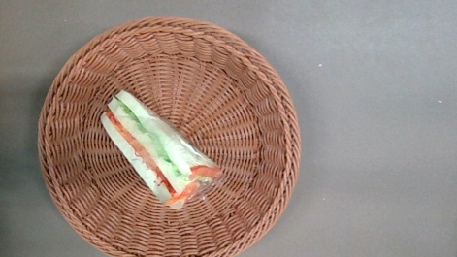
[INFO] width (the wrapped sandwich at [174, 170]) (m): 0.059
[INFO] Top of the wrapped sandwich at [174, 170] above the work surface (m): 0.127
